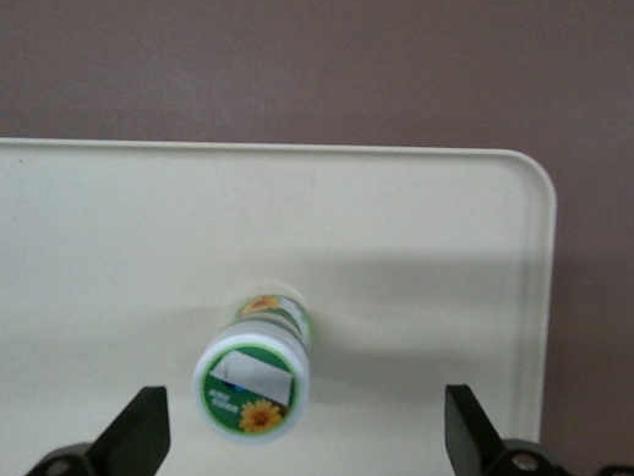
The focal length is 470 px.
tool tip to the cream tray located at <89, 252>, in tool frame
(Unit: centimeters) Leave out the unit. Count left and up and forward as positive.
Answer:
[14.7, 1.9, 14.2]
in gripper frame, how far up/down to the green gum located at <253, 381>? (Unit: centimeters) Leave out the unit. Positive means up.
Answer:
-2.6
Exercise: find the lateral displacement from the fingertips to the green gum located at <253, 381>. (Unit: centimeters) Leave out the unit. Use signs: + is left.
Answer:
3.0
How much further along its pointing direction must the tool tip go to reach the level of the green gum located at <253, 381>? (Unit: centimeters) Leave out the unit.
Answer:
6.0
